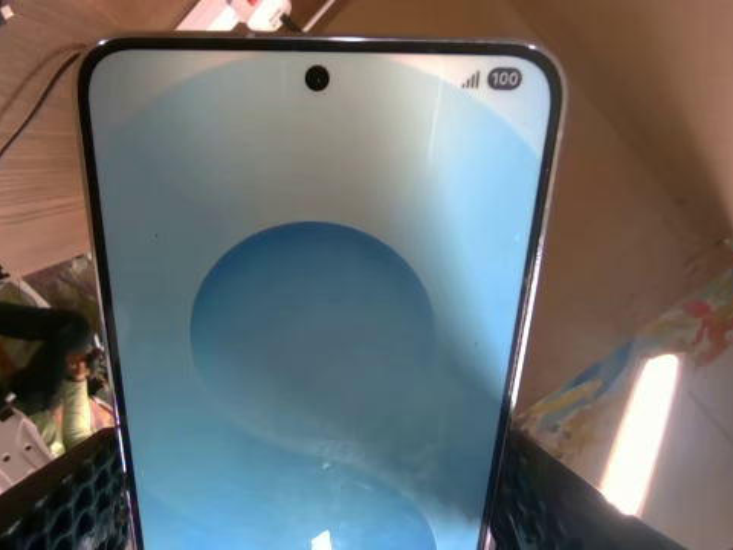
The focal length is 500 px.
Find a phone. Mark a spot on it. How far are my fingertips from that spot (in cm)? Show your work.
Where the fingertips would meet: pixel (312, 451), depth ≈ 9.5 cm
Phone: pixel (318, 168), depth ≈ 7.3 cm
Ahead = object depth - fingertip depth = 7.3 - 9.5 = -2.2 cm
Right of the fingertips ≈ 0.1 cm
Down from the fingertips ≈ -4.9 cm
Straight-line distance = √(ahead² + right² + down²) = √((-2.2)² + 0.1² + (-4.9)²) = 5.4 cm
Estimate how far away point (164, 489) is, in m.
0.090
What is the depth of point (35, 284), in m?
2.136
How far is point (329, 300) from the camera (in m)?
0.079
